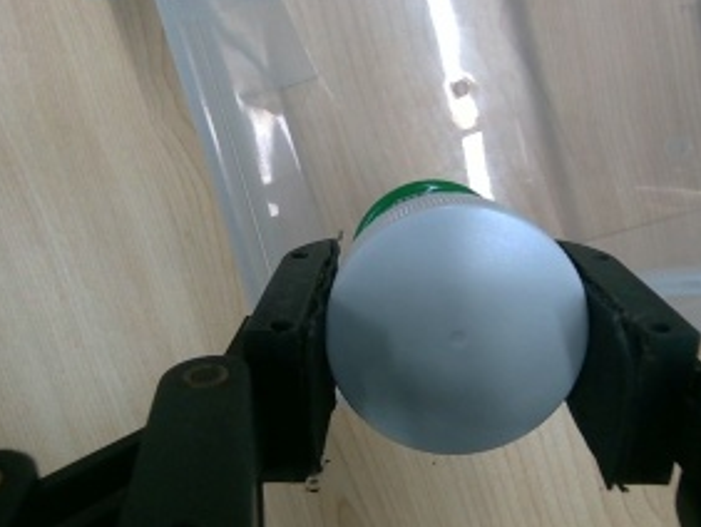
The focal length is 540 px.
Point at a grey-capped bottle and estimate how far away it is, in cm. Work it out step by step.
Position in the image: (456, 324)
Endpoints: (338, 268), (572, 385)
Apparent span = sqrt((572 - 338)^2 + (385 - 268)^2) = 262 px
Actual span ≈ 4.0 cm
Distance from the camera = focal length * actual span / apparent span = 540 * 4.0 / 262 = 8.2 cm
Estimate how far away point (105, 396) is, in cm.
21.9
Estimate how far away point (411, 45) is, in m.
0.206
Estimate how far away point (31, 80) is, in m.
0.203
